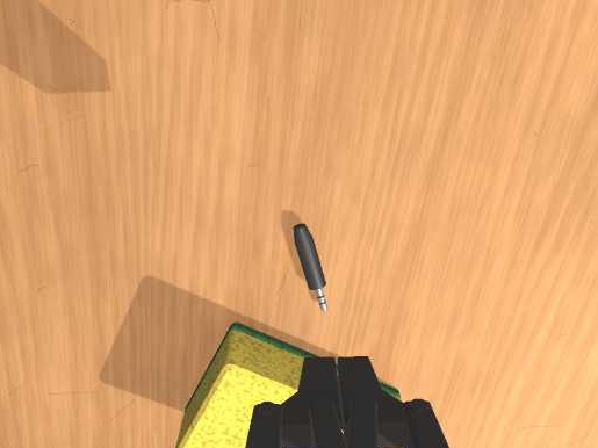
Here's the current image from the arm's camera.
In the camera on the hand, pixel x=552, y=50 is how much up or down from the gripper center line?
1: 9.1 centimeters up
2: 9.1 centimeters down
Answer: 1
Tell me the along-axis distance from the gripper's tips to the plug at pixel x=310, y=262.
1: 7.4 centimeters
2: 12.2 centimeters
Answer: 1
Looking through the gripper camera, what's the vertical distance between the gripper's aim line and the plug at pixel x=310, y=262?
Answer: 0.4 centimeters up
how much sideways and how much vertical for the gripper to target pixel x=475, y=206
1: 6.7 centimeters to the right / 2.7 centimeters down
2: 6.7 centimeters to the right / 2.7 centimeters up
3: 6.7 centimeters to the left / 2.7 centimeters up
4: 6.7 centimeters to the left / 2.7 centimeters down
Answer: 2
Figure out whether pixel x=552, y=50 lies left or right of the hand.
1: right
2: left
Answer: 1
how far ahead of the gripper tips is pixel x=552, y=50 along its axis
1: 8.3 centimeters
2: 4.4 centimeters
Answer: 1
How far sideways must you move the gripper to be aligned with the plug at pixel x=310, y=262?
Answer: 0.7 centimeters to the left
